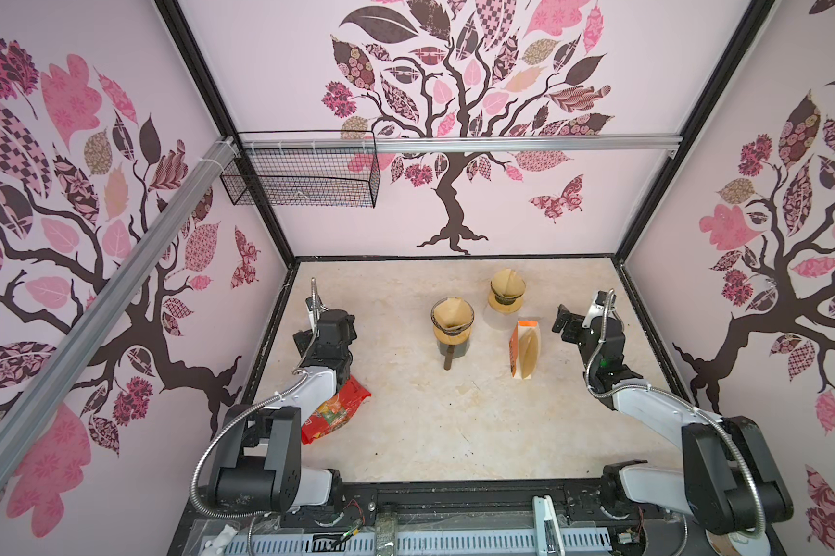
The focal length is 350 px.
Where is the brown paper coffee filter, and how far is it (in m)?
(452, 312), 0.907 m
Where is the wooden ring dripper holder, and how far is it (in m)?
(452, 340), 0.895 m
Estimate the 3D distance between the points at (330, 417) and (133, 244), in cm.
53.3
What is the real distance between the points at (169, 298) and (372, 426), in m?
0.529
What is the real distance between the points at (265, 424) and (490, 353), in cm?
64.5
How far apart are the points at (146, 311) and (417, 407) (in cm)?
61.0
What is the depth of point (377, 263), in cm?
122.3
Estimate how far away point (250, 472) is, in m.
0.432
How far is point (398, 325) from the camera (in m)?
1.059
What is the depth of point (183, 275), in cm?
76.5
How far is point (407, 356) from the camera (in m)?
0.990
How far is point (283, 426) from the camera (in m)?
0.447
